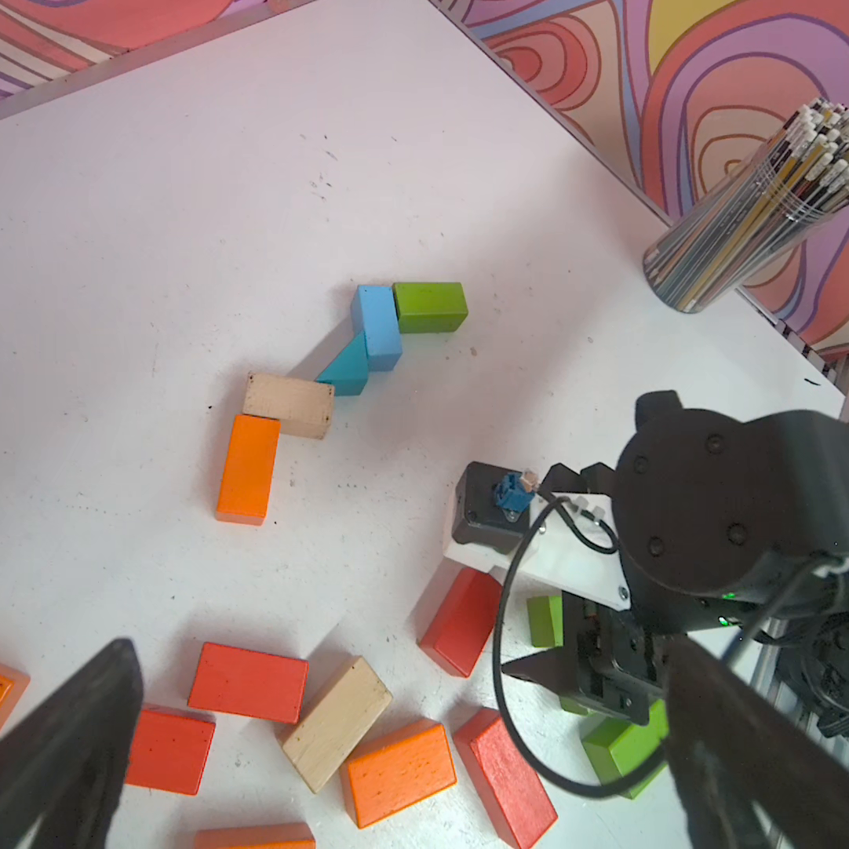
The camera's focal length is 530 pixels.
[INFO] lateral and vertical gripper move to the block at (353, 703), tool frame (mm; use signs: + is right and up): (-23, -201)
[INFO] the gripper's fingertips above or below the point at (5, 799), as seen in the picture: above
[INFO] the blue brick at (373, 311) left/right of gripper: left
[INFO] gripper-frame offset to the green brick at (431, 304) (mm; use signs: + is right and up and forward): (29, -59, 336)
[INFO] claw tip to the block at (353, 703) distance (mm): 235
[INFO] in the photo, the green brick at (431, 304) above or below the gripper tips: above
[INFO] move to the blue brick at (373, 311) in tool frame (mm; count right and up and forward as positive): (-16, -57, 317)
